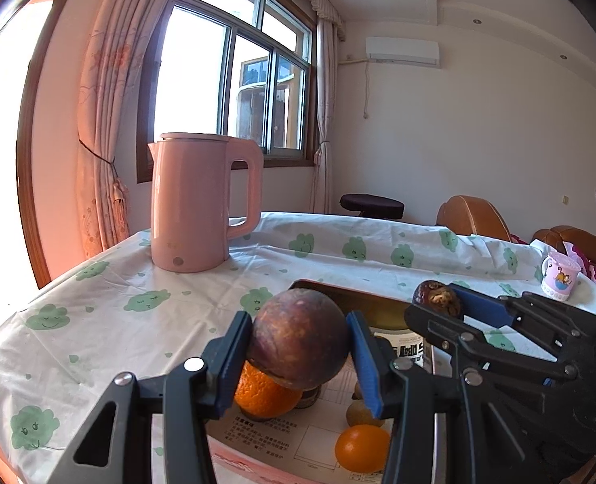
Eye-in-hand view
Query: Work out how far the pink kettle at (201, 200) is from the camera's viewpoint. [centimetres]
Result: 34.7 cm.
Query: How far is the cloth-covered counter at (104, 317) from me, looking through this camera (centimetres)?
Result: The camera is 21.9 cm from the cloth-covered counter at (104, 317).
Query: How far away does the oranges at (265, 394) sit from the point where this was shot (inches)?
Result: Its depth is about 4.7 in.
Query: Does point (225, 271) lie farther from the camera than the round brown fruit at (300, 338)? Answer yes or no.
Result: yes
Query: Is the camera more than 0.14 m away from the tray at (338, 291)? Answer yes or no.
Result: yes
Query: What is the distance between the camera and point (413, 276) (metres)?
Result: Point (413, 276) sits about 0.387 m away.
